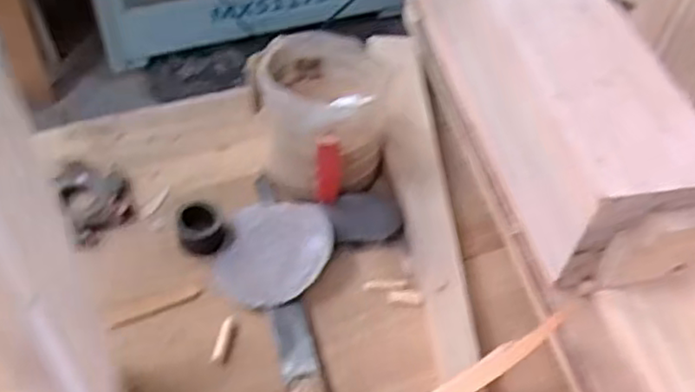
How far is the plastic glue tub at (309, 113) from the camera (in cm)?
68.7
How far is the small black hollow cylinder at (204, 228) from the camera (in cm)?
66.4
